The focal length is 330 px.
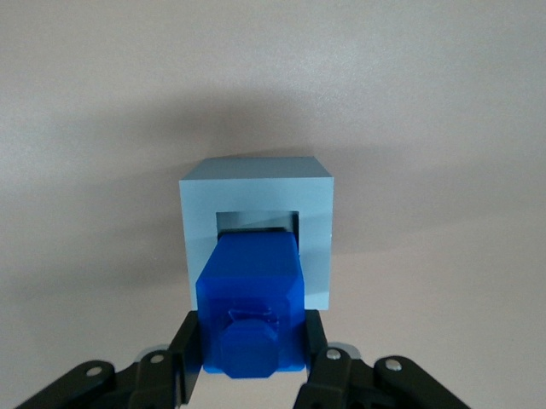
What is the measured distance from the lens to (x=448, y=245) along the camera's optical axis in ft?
0.94

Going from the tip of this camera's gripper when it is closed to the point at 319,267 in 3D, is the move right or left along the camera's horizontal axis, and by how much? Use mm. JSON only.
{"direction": "right", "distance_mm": 36}

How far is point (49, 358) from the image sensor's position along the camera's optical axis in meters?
0.31

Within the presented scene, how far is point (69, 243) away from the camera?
0.28 m

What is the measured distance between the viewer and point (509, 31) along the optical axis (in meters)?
0.24

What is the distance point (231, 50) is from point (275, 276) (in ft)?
0.58

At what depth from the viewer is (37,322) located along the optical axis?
0.30 metres

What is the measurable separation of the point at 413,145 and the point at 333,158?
64mm

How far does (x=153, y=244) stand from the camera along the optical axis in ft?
0.93

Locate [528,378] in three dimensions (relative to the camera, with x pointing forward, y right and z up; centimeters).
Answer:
(33.1, 25.6, -17.7)

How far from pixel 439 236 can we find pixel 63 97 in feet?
1.06

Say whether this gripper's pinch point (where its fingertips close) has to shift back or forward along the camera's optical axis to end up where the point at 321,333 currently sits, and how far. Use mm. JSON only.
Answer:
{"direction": "back", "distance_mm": 32}

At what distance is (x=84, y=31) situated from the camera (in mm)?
233

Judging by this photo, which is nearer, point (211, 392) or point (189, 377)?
point (189, 377)

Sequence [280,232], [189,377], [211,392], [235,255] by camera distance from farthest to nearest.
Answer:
[211,392] → [280,232] → [235,255] → [189,377]

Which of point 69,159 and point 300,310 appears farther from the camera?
point 69,159

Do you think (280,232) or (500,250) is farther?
(500,250)

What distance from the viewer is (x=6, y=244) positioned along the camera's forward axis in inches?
10.96

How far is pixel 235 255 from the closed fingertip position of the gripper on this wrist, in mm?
32

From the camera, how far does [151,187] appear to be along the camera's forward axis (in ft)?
0.88

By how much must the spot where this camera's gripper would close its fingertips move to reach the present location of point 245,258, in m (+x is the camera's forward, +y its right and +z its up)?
(0.007, -0.006, 0.027)

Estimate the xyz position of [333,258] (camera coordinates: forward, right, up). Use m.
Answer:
(0.288, 0.049, -0.047)

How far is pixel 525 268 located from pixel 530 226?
0.136 ft

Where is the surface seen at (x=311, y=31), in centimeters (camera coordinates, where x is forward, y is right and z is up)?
(23.6, 2.5, 12.5)

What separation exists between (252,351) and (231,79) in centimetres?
19.2

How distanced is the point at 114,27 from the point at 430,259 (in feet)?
1.02

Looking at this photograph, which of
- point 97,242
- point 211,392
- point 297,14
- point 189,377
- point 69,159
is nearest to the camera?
point 189,377
